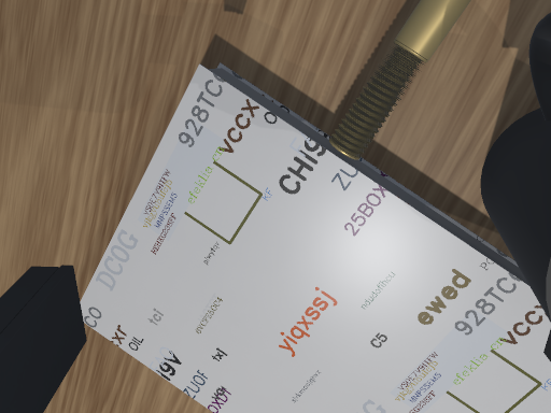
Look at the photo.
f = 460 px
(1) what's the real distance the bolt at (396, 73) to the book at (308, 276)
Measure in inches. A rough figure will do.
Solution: 4
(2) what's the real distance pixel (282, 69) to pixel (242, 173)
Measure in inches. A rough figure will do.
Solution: 2
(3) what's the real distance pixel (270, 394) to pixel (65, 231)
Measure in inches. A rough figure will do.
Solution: 6
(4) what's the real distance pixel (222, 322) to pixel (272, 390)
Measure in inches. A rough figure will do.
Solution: 2
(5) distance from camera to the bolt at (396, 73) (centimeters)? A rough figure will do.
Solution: 18
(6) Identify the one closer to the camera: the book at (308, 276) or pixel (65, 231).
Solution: book at (308, 276)
